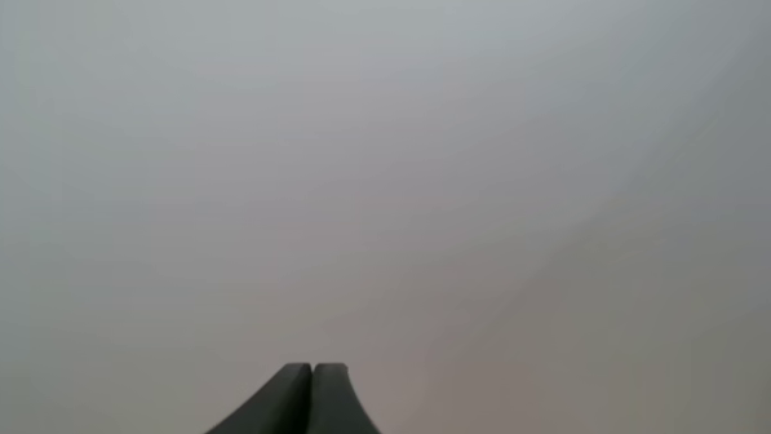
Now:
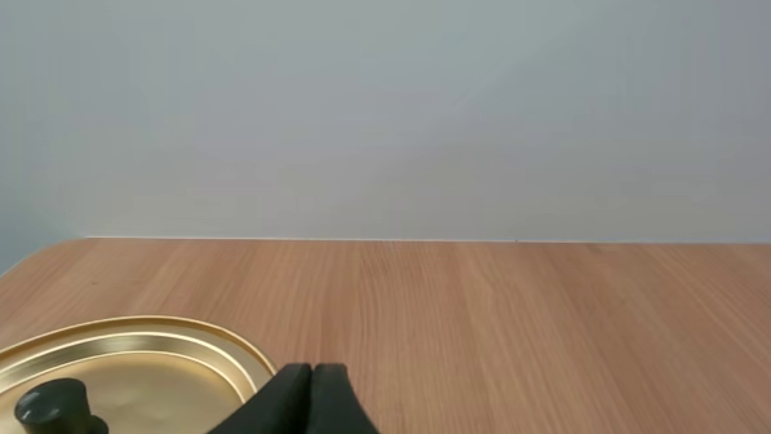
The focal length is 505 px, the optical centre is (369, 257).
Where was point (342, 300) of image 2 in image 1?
out of view
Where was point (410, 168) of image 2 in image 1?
out of view
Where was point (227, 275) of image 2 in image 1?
out of view
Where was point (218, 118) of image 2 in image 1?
out of view
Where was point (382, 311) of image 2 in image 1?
out of view
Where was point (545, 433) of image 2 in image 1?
out of view
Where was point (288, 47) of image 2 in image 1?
hidden
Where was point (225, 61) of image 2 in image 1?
hidden
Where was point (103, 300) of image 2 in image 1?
out of view
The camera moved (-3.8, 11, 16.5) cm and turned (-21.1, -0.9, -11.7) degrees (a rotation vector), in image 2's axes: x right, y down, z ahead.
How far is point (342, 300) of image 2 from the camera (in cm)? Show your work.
In image 1: out of view, so can't triangulate
Depth by eye ≈ 41.1 cm
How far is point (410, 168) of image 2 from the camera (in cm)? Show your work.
In image 1: out of view, so can't triangulate
Depth by eye ≈ 46.7 cm
